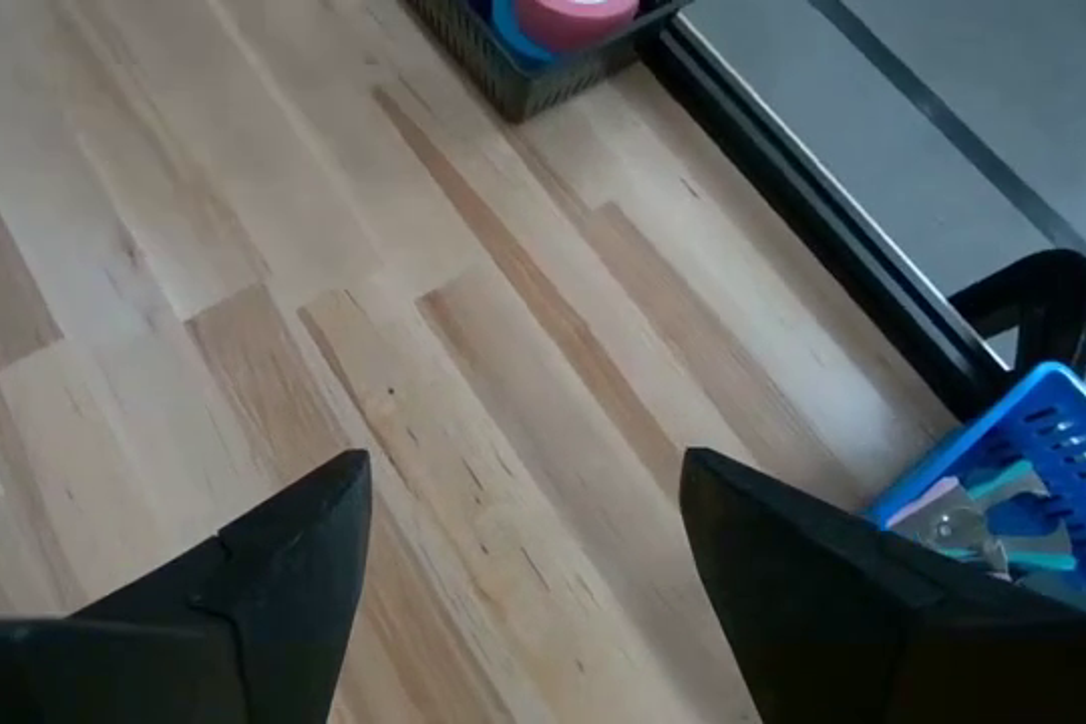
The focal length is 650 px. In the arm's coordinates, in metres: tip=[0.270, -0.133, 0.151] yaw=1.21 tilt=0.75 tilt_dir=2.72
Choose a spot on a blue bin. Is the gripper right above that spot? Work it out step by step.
Blue bin: at (1040, 429)
Spot straight below the gripper: (477, 560)
Offset right in the image ≈ 0.229 m
Offset up in the image ≈ 0.049 m
Image right, in the arm's axes = (cos(yaw), sin(yaw)) = (cos(1.21), sin(1.21)) = (0.353, 0.936)
Image up, in the arm's axes = (-sin(yaw), cos(yaw)) = (-0.936, 0.353)
Move = offset right × image right + offset up × image up = 0.229 × (0.353, 0.936) + 0.049 × (-0.936, 0.353) = (0.035, 0.232) m
Goal = tip + move = (0.270, -0.133) + (0.035, 0.232) = (0.305, 0.099) m
Distance to move = √(0.035² + 0.232²) = 0.235 m
Lined up (within 0.02 m)? 0.235 ≥ 0.02, so no
